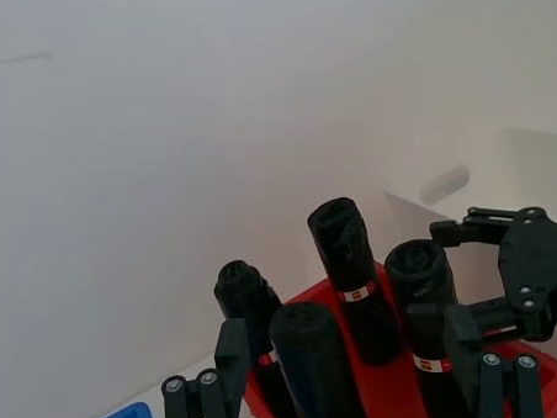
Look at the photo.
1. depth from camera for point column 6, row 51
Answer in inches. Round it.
16 in
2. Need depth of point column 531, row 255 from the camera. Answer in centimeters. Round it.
26 cm
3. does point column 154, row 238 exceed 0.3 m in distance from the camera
Yes
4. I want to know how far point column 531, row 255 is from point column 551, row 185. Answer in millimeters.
332 mm
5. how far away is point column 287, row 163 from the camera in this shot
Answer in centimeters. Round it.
54 cm
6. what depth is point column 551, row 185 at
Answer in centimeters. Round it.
54 cm
